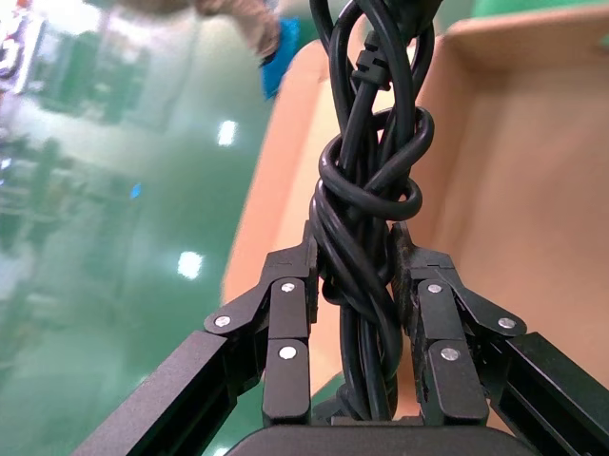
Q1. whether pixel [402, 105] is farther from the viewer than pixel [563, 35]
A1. No.

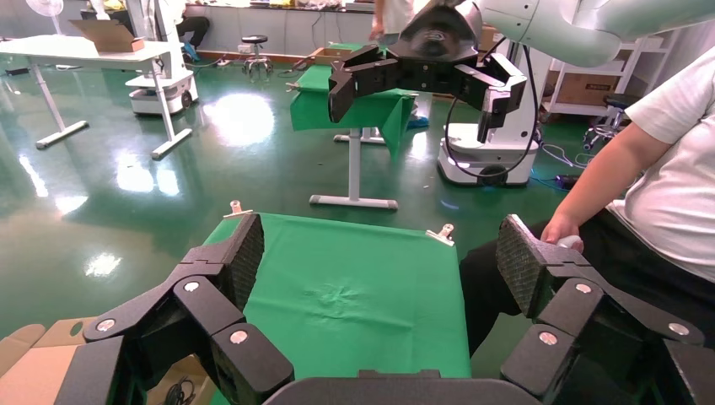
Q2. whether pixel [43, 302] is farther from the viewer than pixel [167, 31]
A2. No.

